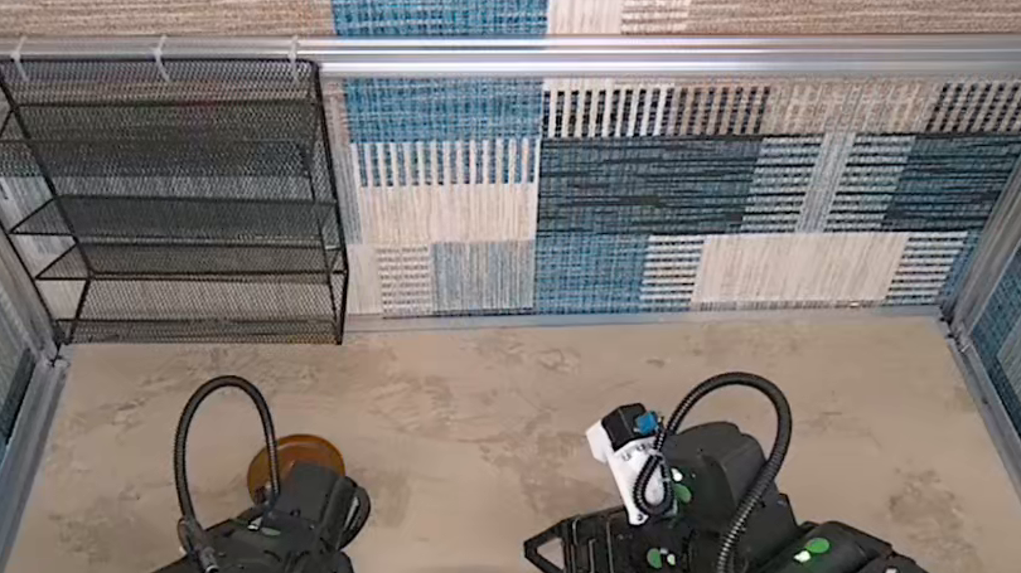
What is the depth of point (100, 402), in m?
1.143
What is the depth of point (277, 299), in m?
1.228
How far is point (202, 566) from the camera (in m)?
0.609
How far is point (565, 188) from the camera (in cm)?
112.1
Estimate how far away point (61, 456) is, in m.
1.108
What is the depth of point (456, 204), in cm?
113.7
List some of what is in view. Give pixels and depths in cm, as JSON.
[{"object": "black wire mesh shelf", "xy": [146, 200], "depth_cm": 112.1}]
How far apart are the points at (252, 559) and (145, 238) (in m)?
0.645
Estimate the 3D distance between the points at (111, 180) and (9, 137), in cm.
16.8
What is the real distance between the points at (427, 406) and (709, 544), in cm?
51.5
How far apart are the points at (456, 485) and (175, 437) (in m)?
0.360
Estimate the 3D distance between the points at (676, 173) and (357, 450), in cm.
49.1
